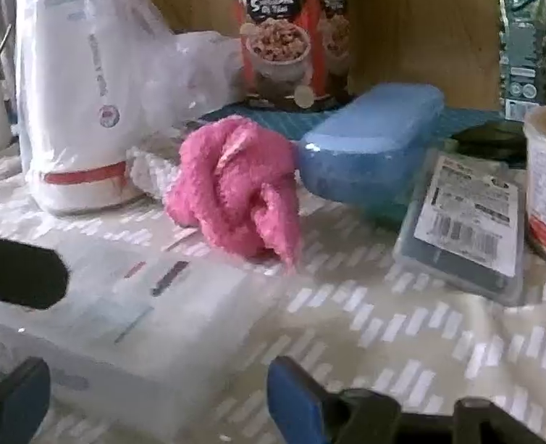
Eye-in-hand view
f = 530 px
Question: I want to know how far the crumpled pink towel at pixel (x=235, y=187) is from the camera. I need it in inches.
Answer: 9.0 in

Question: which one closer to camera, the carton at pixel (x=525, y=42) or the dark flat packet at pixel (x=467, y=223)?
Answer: the dark flat packet

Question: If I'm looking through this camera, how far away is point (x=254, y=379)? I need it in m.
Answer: 0.174 m

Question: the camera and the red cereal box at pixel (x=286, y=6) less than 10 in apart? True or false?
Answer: false

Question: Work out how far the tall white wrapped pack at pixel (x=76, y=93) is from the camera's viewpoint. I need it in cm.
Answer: 29.0 cm

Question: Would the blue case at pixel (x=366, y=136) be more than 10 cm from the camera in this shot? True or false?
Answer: true

